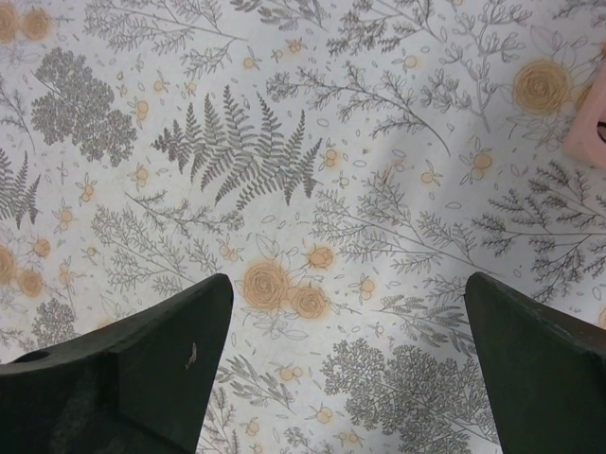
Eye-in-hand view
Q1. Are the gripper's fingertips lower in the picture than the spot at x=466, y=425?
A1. No.

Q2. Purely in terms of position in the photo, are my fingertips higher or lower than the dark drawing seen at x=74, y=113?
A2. Lower.

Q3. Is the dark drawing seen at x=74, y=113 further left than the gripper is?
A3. Yes.

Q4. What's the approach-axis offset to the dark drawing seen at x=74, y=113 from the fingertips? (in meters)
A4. About 0.248 m.

